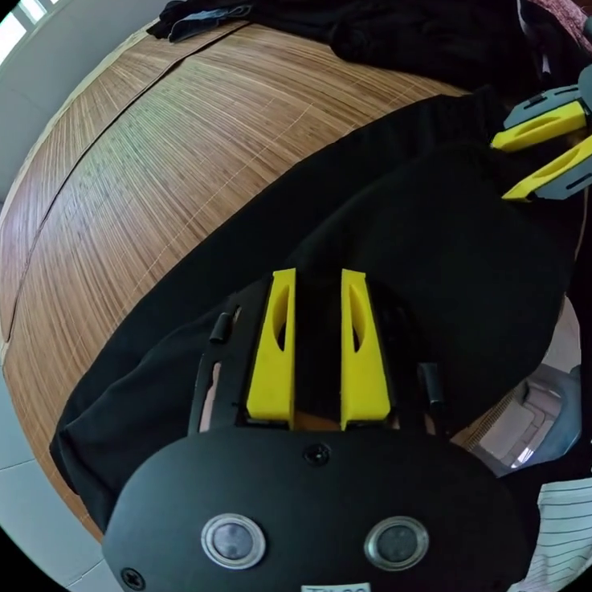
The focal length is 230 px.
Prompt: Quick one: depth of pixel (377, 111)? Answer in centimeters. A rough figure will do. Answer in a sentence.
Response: Along the camera's viewing axis, pixel (377, 111) is 24 centimeters out.

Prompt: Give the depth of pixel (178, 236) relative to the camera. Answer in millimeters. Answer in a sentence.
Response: In this image, the depth of pixel (178, 236) is roughly 268 millimeters.

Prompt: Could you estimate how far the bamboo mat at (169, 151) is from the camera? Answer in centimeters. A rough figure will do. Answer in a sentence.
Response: From where the picture was taken, the bamboo mat at (169, 151) is about 29 centimeters away.

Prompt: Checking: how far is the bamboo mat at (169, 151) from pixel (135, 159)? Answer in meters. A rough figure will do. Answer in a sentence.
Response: The distance separating the bamboo mat at (169, 151) and pixel (135, 159) is roughly 0.08 meters.

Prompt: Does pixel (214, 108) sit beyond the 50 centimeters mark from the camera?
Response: No

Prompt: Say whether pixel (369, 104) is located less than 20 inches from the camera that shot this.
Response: Yes

